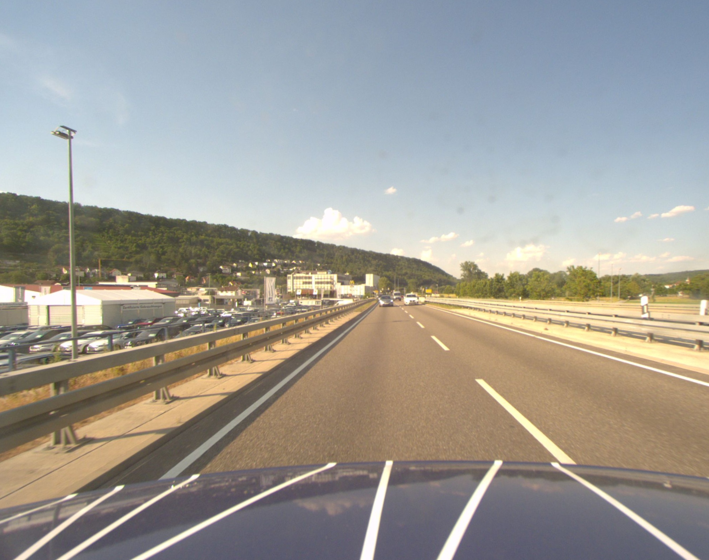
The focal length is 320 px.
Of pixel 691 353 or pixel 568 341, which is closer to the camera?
pixel 691 353

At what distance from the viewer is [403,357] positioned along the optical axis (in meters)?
8.29

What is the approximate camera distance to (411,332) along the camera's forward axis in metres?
12.5

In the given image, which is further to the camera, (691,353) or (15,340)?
(15,340)

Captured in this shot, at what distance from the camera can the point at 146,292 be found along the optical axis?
53425 mm

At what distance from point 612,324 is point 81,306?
2133 inches

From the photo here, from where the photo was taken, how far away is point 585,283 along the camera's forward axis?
4961cm

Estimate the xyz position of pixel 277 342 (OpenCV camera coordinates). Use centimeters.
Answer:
(-191, 164, 857)

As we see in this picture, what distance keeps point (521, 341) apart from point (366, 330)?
7092 millimetres

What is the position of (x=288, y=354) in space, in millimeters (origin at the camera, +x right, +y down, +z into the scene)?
(-1741, 2064, 9095)

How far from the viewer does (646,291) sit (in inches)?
1471

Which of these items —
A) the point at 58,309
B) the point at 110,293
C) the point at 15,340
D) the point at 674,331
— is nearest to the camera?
the point at 674,331

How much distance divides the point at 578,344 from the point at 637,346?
1312mm

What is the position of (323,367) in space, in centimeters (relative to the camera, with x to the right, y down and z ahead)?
(-67, 203, 749)

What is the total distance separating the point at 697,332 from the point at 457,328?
7.82 m

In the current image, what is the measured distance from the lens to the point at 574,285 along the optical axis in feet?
171

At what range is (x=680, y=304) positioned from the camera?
16.8 m

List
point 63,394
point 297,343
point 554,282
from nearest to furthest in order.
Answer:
1. point 63,394
2. point 297,343
3. point 554,282

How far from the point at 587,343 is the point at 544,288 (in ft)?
227

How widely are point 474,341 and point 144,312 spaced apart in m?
51.2

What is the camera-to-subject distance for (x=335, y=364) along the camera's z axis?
7770 mm

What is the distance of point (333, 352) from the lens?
9318 mm

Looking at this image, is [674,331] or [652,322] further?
[652,322]
